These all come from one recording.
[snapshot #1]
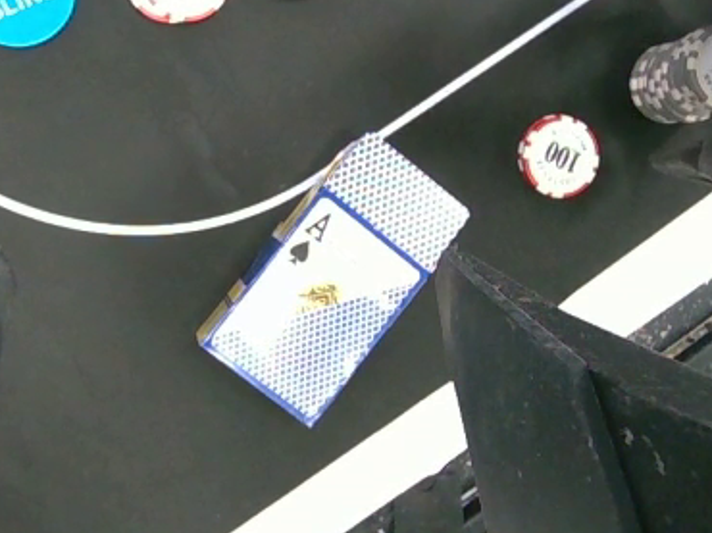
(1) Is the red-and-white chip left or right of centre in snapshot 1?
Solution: right
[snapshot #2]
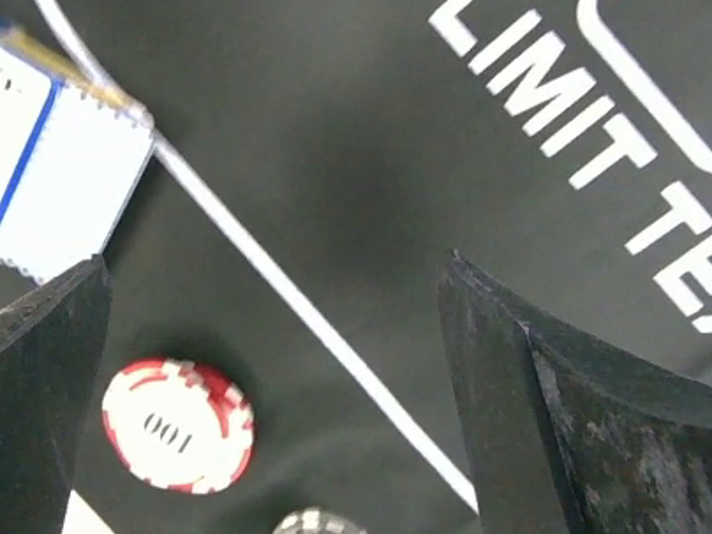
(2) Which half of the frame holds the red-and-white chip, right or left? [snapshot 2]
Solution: left
